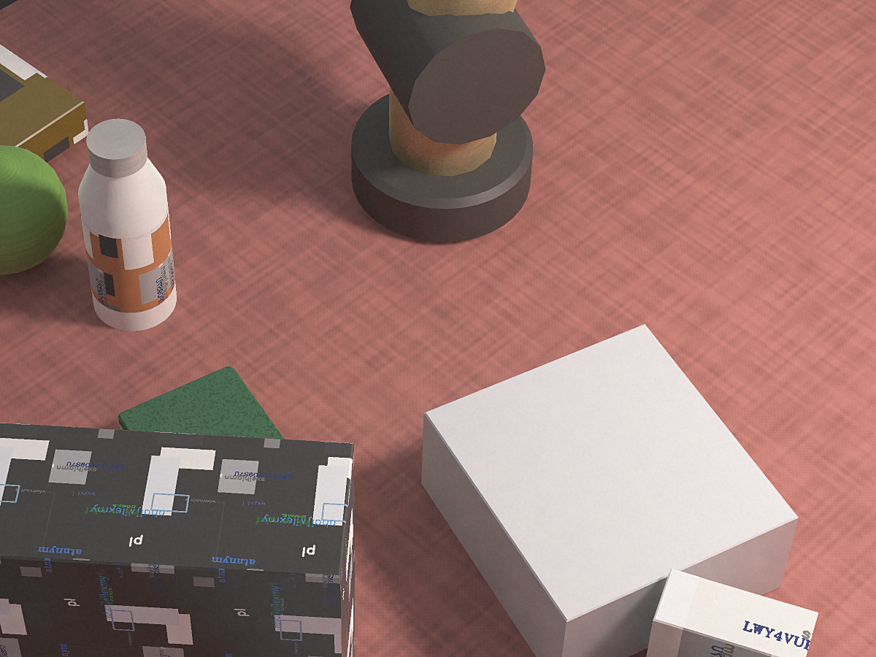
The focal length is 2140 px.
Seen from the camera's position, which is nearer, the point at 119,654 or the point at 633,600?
the point at 119,654

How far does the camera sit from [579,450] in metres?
1.046

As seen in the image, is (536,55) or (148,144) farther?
(148,144)

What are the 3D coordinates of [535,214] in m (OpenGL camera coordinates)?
(0.056, 0.066, -1.234)

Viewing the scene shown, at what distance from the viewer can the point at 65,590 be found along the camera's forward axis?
815mm

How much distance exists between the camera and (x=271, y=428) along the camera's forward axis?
1.090 metres

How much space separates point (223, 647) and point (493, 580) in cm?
24.2

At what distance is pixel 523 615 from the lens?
1030 millimetres

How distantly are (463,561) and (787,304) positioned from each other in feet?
0.835

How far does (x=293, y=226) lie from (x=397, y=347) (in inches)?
4.26

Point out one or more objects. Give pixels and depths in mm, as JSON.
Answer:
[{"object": "bottle", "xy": [126, 229], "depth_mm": 1108}]

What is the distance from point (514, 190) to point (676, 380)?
185mm

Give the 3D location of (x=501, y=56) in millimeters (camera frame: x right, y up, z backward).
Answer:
(33, 144, -1131)

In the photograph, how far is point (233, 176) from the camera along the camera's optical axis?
1.249 meters

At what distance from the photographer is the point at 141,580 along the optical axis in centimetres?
80.8

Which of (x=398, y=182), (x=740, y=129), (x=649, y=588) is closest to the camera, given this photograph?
(x=649, y=588)

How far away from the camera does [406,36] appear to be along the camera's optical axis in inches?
44.51

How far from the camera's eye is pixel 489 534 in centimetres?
103.5
